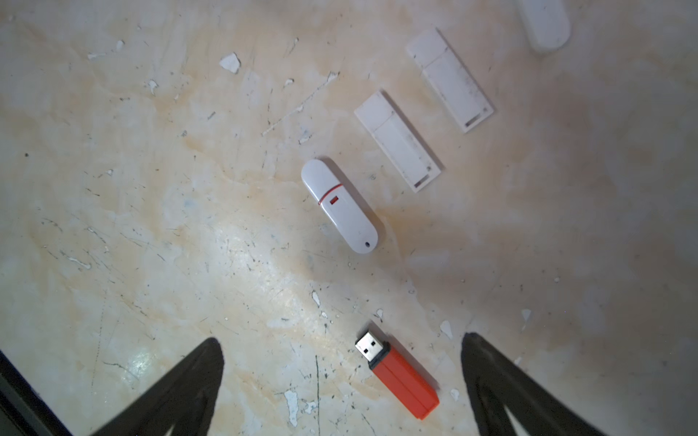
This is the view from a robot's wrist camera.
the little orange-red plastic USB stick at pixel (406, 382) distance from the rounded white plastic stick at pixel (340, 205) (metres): 0.100
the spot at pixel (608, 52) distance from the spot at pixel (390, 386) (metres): 0.206
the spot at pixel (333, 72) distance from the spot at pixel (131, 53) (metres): 0.138
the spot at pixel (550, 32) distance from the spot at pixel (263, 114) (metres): 0.163
